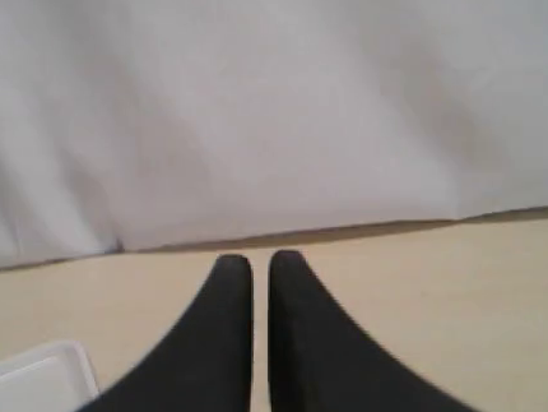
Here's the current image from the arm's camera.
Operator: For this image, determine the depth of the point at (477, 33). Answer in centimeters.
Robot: 58.3 cm
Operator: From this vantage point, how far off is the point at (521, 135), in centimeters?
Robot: 61.2 cm
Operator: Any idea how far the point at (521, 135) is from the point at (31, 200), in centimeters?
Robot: 52.7 cm
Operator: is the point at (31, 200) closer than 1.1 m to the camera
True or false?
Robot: true
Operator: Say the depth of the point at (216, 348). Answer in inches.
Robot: 3.2 in
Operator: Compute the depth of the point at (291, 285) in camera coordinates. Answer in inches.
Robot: 4.0 in
